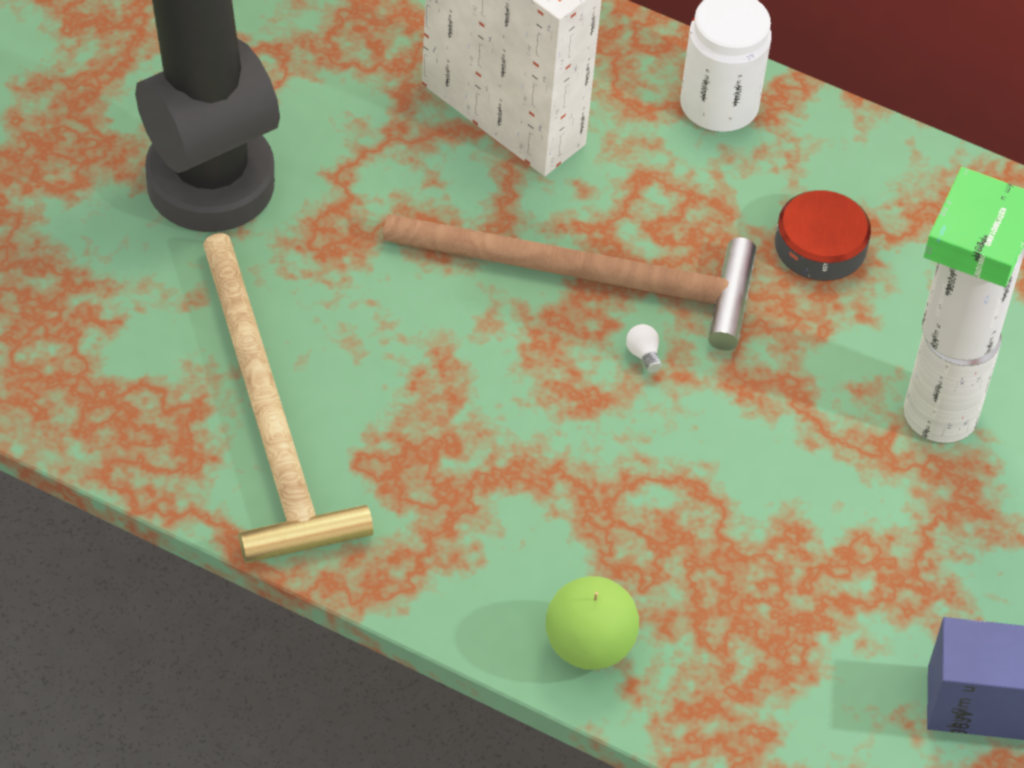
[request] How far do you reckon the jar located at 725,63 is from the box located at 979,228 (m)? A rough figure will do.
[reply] 0.4
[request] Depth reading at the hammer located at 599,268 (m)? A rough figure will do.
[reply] 2.8
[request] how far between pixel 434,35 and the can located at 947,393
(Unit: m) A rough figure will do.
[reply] 0.6
